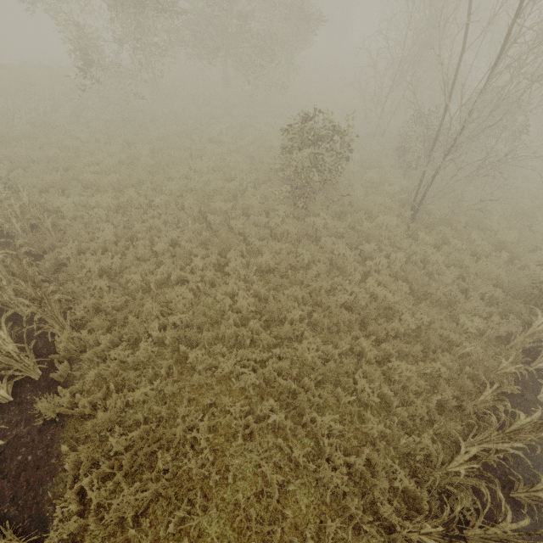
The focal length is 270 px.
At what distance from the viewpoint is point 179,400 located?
5488 millimetres

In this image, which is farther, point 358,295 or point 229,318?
point 358,295

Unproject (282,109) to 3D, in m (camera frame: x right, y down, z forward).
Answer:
(0.70, -10.69, 17.95)

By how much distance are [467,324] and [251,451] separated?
6032mm

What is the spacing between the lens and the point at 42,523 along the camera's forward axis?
4129mm

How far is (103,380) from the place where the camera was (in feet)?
18.4

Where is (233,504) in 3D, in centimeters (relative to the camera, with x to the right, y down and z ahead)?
(-62, 385, 449)

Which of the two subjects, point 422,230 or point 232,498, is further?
point 422,230

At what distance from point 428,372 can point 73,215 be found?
1109cm

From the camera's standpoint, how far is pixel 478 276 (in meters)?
8.55

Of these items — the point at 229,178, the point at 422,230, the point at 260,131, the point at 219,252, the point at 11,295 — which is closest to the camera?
the point at 11,295

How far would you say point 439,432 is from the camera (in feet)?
17.4

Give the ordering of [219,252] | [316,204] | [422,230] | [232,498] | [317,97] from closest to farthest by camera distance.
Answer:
[232,498]
[219,252]
[422,230]
[316,204]
[317,97]

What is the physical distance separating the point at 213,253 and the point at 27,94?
1521cm

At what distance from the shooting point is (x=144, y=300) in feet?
22.1

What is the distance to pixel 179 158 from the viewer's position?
1131 cm

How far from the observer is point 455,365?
257 inches

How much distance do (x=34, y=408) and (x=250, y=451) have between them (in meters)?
3.90

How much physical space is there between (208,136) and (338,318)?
11889 mm

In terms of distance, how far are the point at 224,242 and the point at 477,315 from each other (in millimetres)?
7684

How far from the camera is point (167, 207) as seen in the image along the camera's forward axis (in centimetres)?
985

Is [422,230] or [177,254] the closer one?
[177,254]

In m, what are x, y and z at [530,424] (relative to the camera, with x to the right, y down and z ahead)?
(4.50, 2.66, 4.72)
